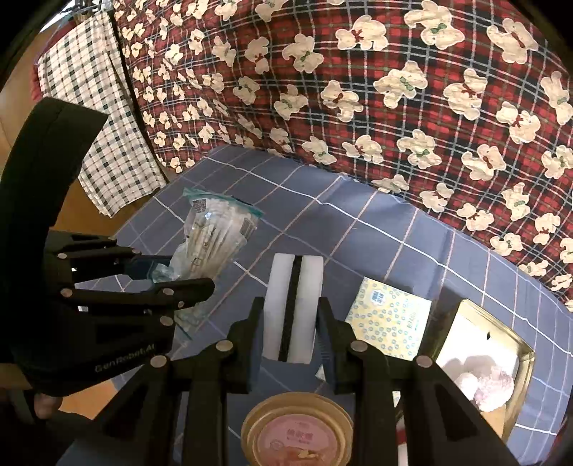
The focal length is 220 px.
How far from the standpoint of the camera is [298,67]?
0.888ft

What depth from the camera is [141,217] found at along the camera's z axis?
1.443ft

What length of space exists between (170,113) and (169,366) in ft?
2.807

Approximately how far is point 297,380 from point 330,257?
184 millimetres

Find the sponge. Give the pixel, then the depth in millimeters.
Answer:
[292, 308], 107 millimeters

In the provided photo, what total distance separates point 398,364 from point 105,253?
0.178m

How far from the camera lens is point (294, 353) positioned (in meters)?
0.102

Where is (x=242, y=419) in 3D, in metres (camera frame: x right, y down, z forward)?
(-0.058, 0.212, 0.205)

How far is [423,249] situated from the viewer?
32.0 cm

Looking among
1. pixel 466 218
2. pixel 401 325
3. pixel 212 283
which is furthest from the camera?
pixel 466 218

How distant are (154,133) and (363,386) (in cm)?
102.3

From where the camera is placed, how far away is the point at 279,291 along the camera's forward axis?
4.35 inches

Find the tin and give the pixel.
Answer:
[516,344]

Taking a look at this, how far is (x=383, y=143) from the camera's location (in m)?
0.313

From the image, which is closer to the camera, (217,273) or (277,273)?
(277,273)

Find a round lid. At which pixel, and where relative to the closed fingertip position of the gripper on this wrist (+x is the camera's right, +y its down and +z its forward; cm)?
[297,433], offset (0.6, 14.3, 2.5)

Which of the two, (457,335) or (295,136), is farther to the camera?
(295,136)

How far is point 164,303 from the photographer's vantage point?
0.103 m

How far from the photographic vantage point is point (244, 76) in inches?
13.32

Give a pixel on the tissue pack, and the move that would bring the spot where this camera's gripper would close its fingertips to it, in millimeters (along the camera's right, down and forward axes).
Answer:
(390, 324), offset (107, 47, 78)

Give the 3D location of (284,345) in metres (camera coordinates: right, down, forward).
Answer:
(-0.002, 0.050, 0.103)
